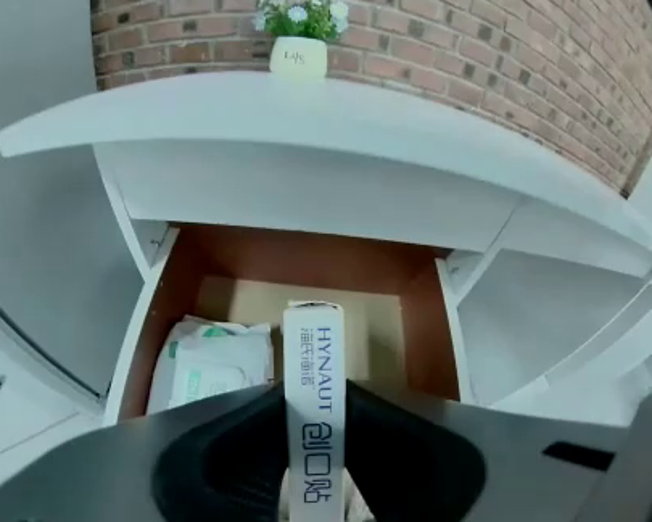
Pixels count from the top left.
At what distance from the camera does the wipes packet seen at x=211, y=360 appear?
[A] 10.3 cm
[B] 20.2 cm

B

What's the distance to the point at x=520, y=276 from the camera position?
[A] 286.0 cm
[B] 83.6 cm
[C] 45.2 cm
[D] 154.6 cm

C

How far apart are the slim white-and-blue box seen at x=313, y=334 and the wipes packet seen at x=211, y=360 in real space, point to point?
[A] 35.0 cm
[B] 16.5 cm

B

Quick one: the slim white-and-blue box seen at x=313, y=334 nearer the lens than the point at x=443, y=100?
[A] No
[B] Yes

B

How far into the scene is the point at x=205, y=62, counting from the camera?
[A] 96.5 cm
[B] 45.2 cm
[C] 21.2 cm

B

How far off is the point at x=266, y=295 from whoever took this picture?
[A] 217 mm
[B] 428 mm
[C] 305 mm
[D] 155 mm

C

